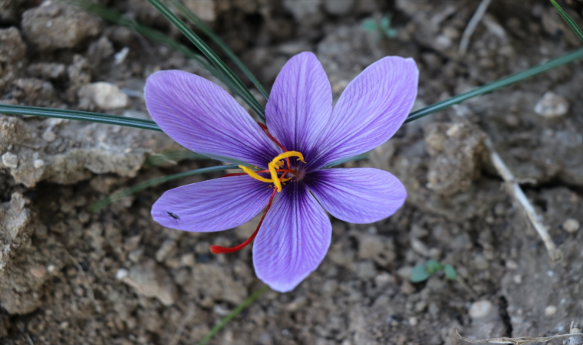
open gripper how much for the saffron flower located at (x=284, y=158) (cm)? 6.2 cm
Teleop here, how wide is the grey rock located at (x=151, y=282) so I can set the jaws (cm)? 1.0 cm
Estimate the purple petal located at (x=205, y=118)'s real width, not how big it looks in the image. (in cm) 1.6 cm
Range to the green leaf located at (x=153, y=183) (cm)? 16.7 cm
I'd like the distance from the camera to the saffron flower located at (x=284, y=158). (in cm) 15.6 cm
Not the pixel distance, the real one: how far is the green leaf located at (x=153, y=183) from the purple petal located at (x=205, y=118) (cm)? 3.3 cm
